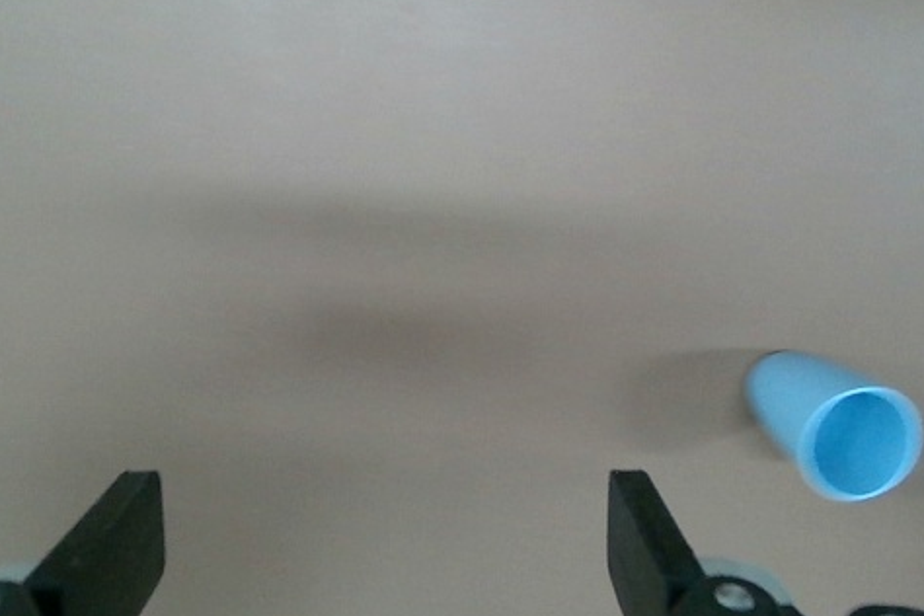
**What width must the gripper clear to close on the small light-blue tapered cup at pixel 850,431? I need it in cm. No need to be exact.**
8 cm

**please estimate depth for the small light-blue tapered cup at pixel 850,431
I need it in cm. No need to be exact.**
55 cm

